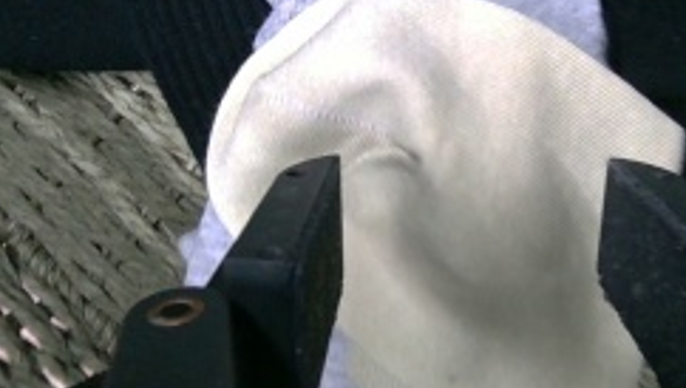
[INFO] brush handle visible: NO.
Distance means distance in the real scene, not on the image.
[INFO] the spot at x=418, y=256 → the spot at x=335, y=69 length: 0.036 metres.
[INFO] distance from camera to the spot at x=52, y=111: 0.173 metres.
